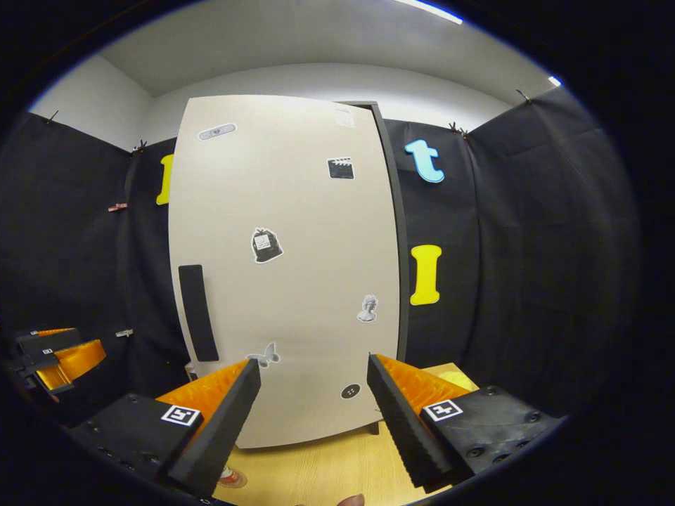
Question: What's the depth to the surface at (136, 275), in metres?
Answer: 0.743 m.

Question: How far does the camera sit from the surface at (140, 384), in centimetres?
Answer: 65.1 cm.

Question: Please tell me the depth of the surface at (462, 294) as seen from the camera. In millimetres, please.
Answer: 986 mm.

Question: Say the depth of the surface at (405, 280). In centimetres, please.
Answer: 38.6 cm.

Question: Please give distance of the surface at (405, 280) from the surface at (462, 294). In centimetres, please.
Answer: 80.3 cm.

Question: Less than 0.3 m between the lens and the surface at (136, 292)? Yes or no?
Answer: No.

